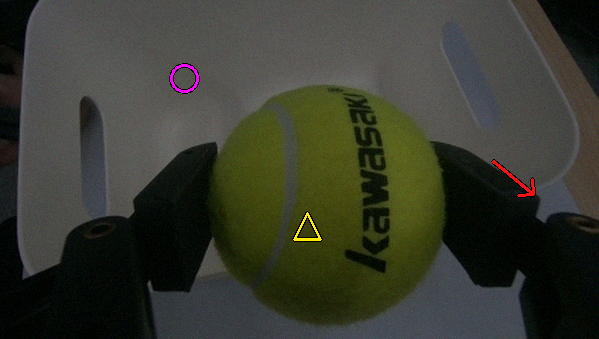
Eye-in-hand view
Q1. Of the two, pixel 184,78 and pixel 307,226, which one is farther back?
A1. pixel 184,78

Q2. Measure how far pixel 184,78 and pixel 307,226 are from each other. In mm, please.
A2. about 247 millimeters

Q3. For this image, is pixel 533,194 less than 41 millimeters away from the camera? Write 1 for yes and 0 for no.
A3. 0

